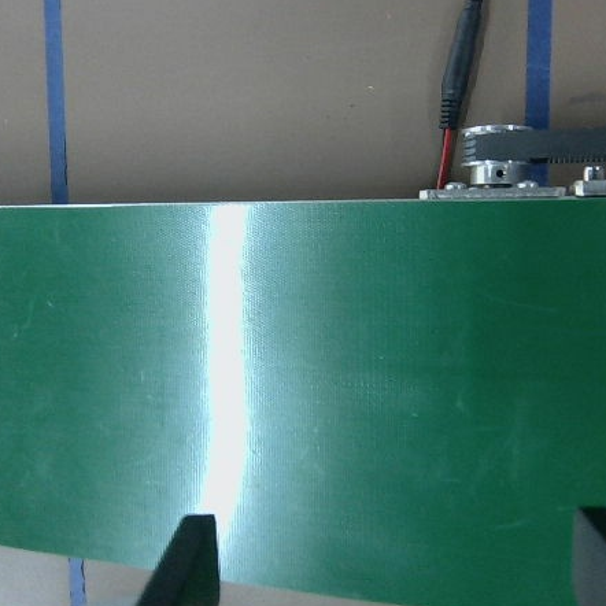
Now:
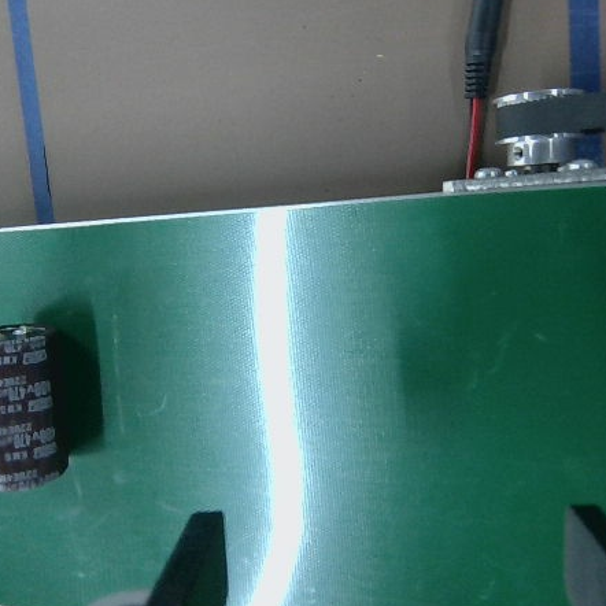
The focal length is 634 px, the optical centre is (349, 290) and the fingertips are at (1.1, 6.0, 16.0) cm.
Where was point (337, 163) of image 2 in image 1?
[329, 172]
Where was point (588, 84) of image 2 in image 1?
[538, 123]
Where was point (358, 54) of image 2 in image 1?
[352, 84]
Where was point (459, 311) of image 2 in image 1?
[423, 295]
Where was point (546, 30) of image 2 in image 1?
[507, 78]
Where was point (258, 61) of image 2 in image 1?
[266, 82]
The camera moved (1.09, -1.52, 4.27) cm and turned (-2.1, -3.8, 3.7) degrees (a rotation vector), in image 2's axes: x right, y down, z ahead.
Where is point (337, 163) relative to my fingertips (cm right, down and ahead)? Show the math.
Match in image 1: (329, 172)
Lens distortion: small
Corrected for the turn = (329, 172) rotated by (2.1, 3.8, -3.7) degrees = (363, 148)
Shift in x = 363 - 337 = 26 px
Pixels from centre = 363 - 349 = 14 px
Depth = (focal length · move right - pixels from centre · move ahead) / shift = (634 · 1.09 - 14 · 4.27) / 26 = (691.06 - 59.78) / 26 = 631.28 / 26 = 24.3 cm
Right of the camera = (x - centre x) · depth / focal length = (337 - 349) · 24.3 / 634 = -0.5 cm
Down from the camera = (y - centre y) · depth / focal length = (163 - 290) · 24.3 / 634 = -4.9 cm
Offset = (right, down, depth) - fingertips = (-0.5, -4.9, 24.3) - (1.1, 6.0, 16.0) = (-1.6, -10.9, 8.3) cm
Would the fingertips close on that exact spot? no
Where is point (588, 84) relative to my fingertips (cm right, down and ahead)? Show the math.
Match in image 1: (538, 123)
Lens distortion: small
Corrected for the turn = (538, 123) rotated by (2.1, 3.8, -3.7) degrees = (575, 80)
Shift in x = 575 - 588 = -13 px
Pixels from centre = 575 - 349 = 226 px
Depth = (focal length · move right - pixels from centre · move ahead) / shift = (634 · 1.09 - 226 · 4.27) / (-13) = (691.06 - 965.02) / (-13) = -273.96 / (-13) = 21.1 cm
Right of the camera = (x - centre x) · depth / focal length = (588 - 349) · 21.1 / 634 = 8.0 cm
Down from the camera = (y - centre y) · depth / focal length = (84 - 290) · 21.1 / 634 = -6.9 cm
Offset = (right, down, depth) - fingertips = (8.0, -6.9, 21.1) - (1.1, 6.0, 16.0) = (6.9, -12.9, 5.1) cm
Would the fingertips close on that exact spot? no
